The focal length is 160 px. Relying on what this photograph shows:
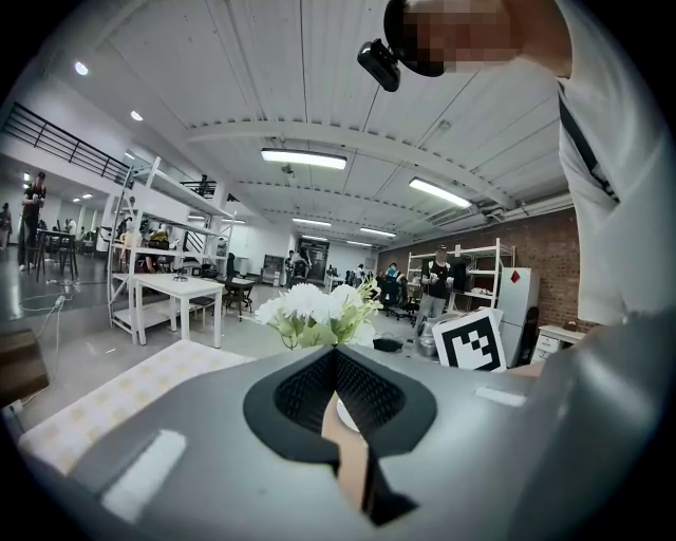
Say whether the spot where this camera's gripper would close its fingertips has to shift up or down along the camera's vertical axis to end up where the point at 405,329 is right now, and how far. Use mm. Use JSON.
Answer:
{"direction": "down", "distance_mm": 1390}

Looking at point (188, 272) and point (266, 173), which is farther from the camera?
point (266, 173)

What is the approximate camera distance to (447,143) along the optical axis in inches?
60.73

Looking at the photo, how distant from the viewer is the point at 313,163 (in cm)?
202.0

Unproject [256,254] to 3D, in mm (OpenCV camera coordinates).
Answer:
(-2747, -508, 5248)

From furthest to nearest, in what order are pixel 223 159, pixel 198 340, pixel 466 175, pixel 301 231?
pixel 301 231 → pixel 223 159 → pixel 466 175 → pixel 198 340

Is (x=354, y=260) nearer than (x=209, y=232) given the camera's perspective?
No

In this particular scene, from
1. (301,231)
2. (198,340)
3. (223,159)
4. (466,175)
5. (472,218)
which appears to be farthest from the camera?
(301,231)

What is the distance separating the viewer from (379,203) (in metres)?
3.873

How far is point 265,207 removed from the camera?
5183 mm

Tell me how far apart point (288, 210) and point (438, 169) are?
4635 mm

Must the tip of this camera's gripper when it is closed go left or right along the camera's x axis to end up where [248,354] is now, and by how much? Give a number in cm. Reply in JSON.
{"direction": "left", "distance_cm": 103.9}

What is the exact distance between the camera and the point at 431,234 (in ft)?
15.008

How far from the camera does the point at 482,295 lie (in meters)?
2.339

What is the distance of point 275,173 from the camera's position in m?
3.048

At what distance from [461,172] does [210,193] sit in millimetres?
8121

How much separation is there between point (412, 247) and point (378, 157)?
3544 millimetres

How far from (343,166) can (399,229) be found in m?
3.584

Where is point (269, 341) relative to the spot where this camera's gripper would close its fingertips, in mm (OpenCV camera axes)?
(-928, 993, 1954)

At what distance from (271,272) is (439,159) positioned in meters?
5.310

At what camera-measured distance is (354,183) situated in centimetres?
315.0

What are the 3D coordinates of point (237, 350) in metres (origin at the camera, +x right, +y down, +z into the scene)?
(-1.202, 1.012, 1.664)

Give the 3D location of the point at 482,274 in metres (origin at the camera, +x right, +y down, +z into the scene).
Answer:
(3.008, 0.115, 2.560)

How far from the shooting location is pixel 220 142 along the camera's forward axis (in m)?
1.926

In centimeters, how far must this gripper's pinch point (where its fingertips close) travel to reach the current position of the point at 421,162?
263.3

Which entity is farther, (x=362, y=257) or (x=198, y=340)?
(x=362, y=257)

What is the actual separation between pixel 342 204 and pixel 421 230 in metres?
2.676
